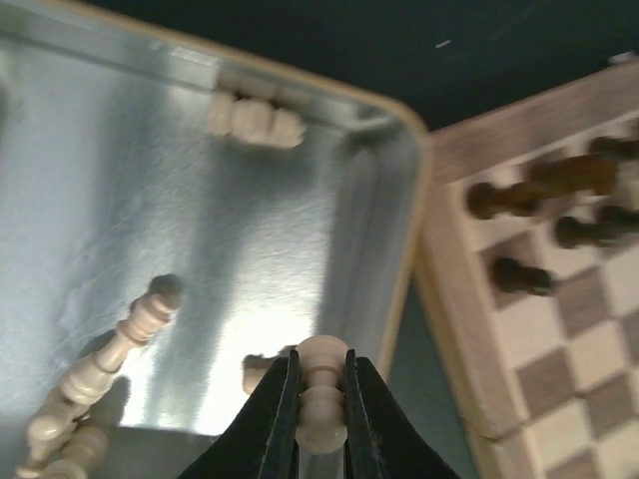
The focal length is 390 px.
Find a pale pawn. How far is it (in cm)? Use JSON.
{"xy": [320, 434], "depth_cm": 7.8}
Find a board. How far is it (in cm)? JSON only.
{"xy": [542, 369], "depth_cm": 18.5}
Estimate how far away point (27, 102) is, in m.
0.15
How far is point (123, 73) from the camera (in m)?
0.16
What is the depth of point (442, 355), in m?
0.20
